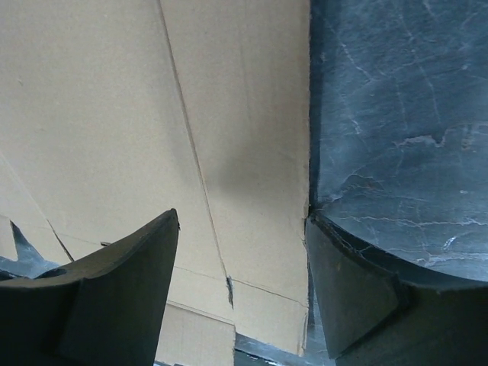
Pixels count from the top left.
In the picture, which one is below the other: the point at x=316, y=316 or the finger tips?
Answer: the point at x=316, y=316
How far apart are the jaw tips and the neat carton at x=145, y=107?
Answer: 73 mm
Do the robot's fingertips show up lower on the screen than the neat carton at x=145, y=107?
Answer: yes
